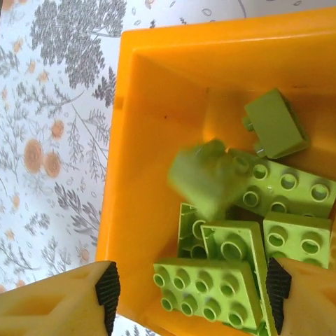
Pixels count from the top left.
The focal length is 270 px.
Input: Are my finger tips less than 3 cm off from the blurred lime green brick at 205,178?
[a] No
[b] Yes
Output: a
